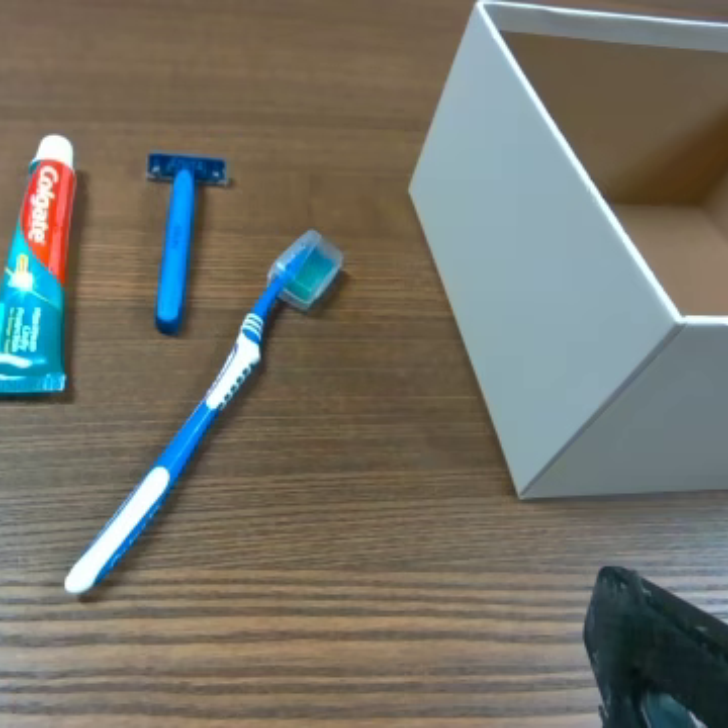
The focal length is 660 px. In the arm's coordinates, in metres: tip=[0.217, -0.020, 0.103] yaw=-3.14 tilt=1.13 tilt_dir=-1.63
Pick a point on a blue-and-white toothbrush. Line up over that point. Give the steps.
Blue-and-white toothbrush: pixel (304, 271)
Spot straight below the gripper: below the image
Offset right in the image ≈ 0.025 m
Offset up in the image ≈ 0.186 m
Image right, in the arm's axes = (cos(yaw), sin(yaw)) = (cos(-3.14), sin(-3.14)) = (-1.000, -0.002)
Image up, in the arm's axes = (-sin(yaw), cos(yaw)) = (0.002, -1.000)
Move = offset right * image right + offset up * image up = 0.025 * (-1.000, -0.002) + 0.186 * (0.002, -1.000) = (-0.025, -0.186) m
New position = tip + move = (0.217, -0.020) + (-0.025, -0.186) = (0.192, -0.206) m
Length of the move = sqrt((-0.025)^2 + (-0.186)^2) = 0.188 m
Lined up already (within 0.02 m)? 0.188 >= 0.02, so no
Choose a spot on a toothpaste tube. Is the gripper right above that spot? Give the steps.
Toothpaste tube: pixel (21, 360)
Spot straight below the gripper: below the image
Offset right in the image ≈ -0.085 m
Offset up in the image ≈ 0.121 m
Image right, in the arm's axes = (cos(yaw), sin(yaw)) = (cos(-3.14), sin(-3.14)) = (-1.000, -0.002)
Image up, in the arm's axes = (-sin(yaw), cos(yaw)) = (0.002, -1.000)
Move = offset right * image right + offset up * image up = -0.085 * (-1.000, -0.002) + 0.121 * (0.002, -1.000) = (0.085, -0.121) m
New position = tip + move = (0.217, -0.020) + (0.085, -0.121) = (0.302, -0.141) m
Length of the move = sqrt(0.085^2 + (-0.121)^2) = 0.148 m
Lined up (within 0.02 m)? 0.148 >= 0.02, so no
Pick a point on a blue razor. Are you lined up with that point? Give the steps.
Blue razor: pixel (191, 170)
Spot straight below the gripper: below the image
Offset right in the image ≈ -0.032 m
Offset up in the image ≈ 0.244 m
Image right, in the arm's axes = (cos(yaw), sin(yaw)) = (cos(-3.14), sin(-3.14)) = (-1.000, -0.002)
Image up, in the arm's axes = (-sin(yaw), cos(yaw)) = (0.002, -1.000)
Move = offset right * image right + offset up * image up = -0.032 * (-1.000, -0.002) + 0.244 * (0.002, -1.000) = (0.032, -0.244) m
New position = tip + move = (0.217, -0.020) + (0.032, -0.244) = (0.249, -0.264) m
Length of the move = sqrt(0.032^2 + (-0.244)^2) = 0.246 m
Lined up (within 0.02 m)? 0.246 >= 0.02, so no
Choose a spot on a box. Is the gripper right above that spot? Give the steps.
Box: pixel (668, 180)
Spot straight below the gripper: below the image
Offset right in the image ≈ 0.234 m
Offset up in the image ≈ 0.281 m
Image right, in the arm's axes = (cos(yaw), sin(yaw)) = (cos(-3.14), sin(-3.14)) = (-1.000, -0.002)
Image up, in the arm's axes = (-sin(yaw), cos(yaw)) = (0.002, -1.000)
Move = offset right * image right + offset up * image up = 0.234 * (-1.000, -0.002) + 0.281 * (0.002, -1.000) = (-0.233, -0.281) m
New position = tip + move = (0.217, -0.020) + (-0.233, -0.281) = (-0.016, -0.301) m
Length of the move = sqrt((-0.233)^2 + (-0.281)^2) = 0.365 m
Lined up (within 0.02 m)? 0.365 >= 0.02, so no
